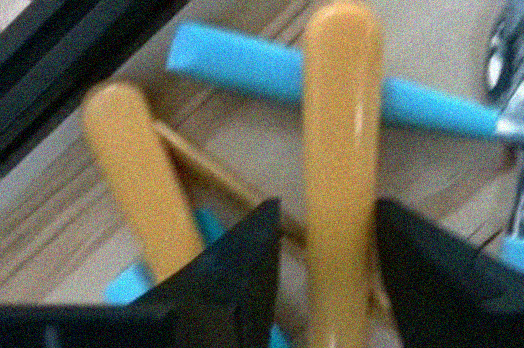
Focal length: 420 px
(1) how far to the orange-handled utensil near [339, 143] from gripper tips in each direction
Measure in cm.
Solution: 0.0 centimeters right; 2.3 centimeters up; 0.7 centimeters back
